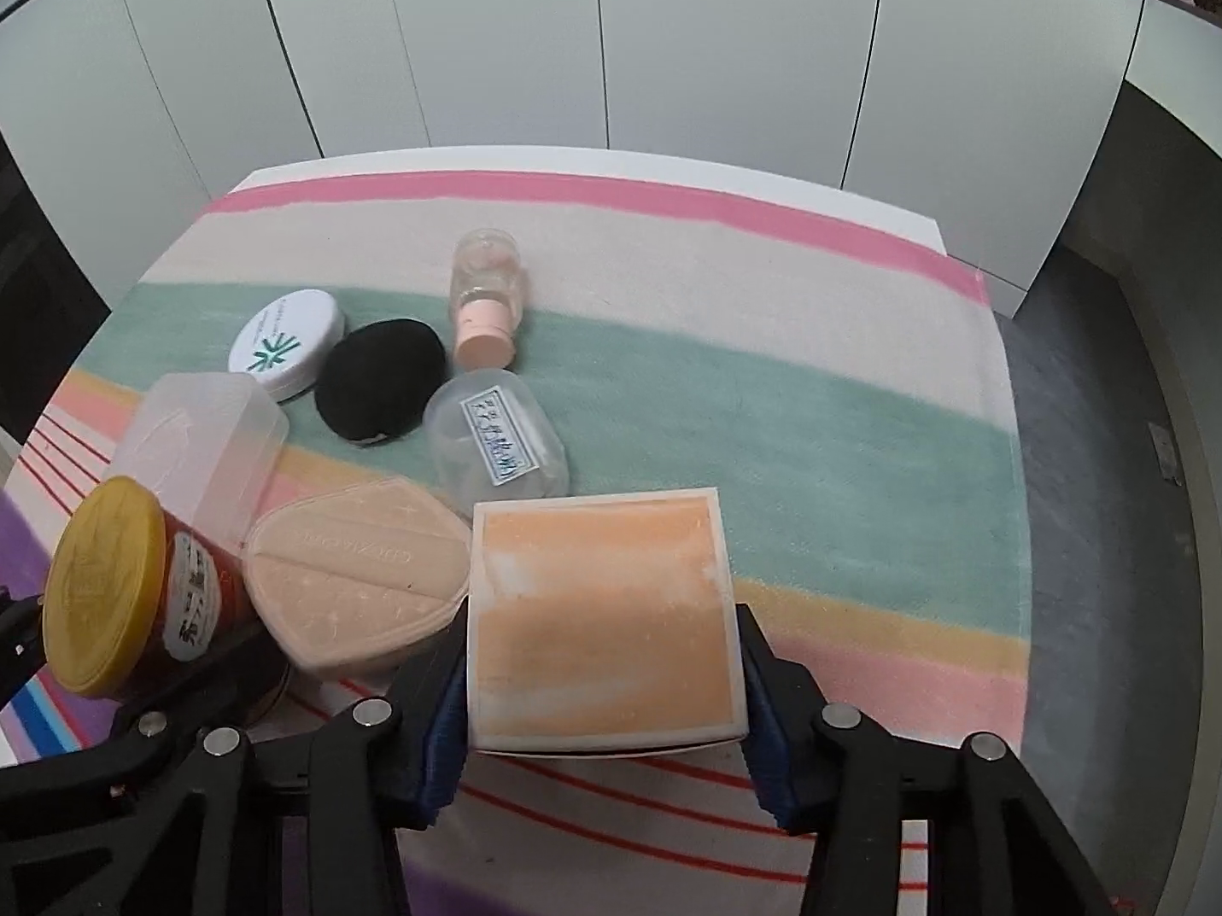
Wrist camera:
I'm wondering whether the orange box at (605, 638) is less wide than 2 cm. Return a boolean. false
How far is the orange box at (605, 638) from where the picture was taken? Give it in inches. approx. 3.6 in
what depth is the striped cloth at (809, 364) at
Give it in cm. approx. 18.1 cm
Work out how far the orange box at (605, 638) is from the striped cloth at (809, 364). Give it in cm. approx. 13.7 cm
